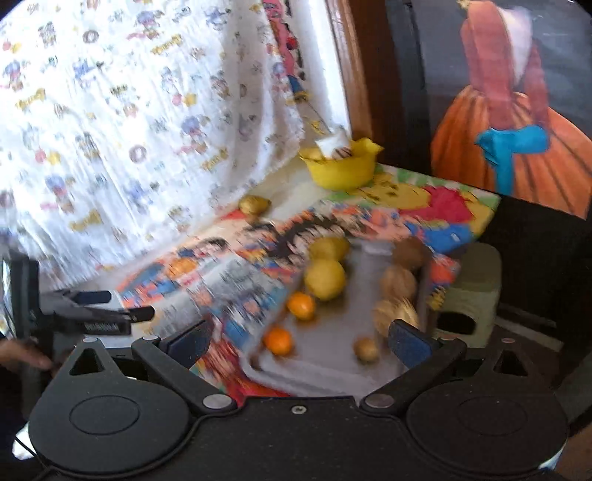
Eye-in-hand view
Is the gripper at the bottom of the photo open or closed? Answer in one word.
Open
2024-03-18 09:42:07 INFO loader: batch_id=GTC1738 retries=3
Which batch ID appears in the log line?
GTC1738
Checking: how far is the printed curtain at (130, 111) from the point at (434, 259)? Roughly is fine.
0.61 m
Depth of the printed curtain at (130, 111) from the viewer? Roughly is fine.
0.40 m
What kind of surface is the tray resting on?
The tray rests on a surface with a colourful cartoon-patterned covering.
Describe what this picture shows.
A gripper is held in front of a grey tray of round fruit- and vegetable-like items on a colourful cartoon-patterned cover, with a yellow bowl behind it and a printed curtain to the left.
